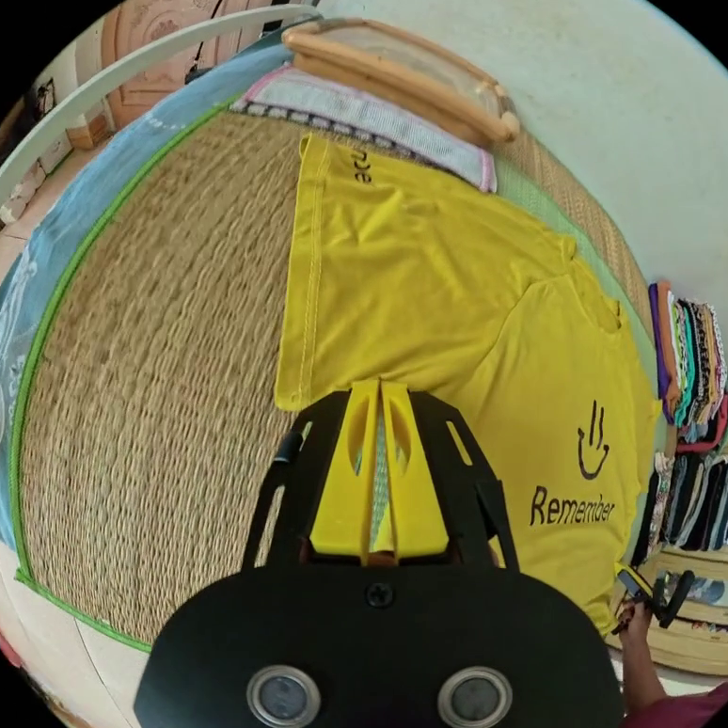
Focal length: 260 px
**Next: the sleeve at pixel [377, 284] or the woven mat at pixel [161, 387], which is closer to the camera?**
The woven mat sits closer.

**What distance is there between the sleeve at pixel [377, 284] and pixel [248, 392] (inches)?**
Roughly 6.0 in in a straight line.

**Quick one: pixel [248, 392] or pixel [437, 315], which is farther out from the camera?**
I think pixel [437, 315].

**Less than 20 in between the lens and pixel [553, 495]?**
Yes

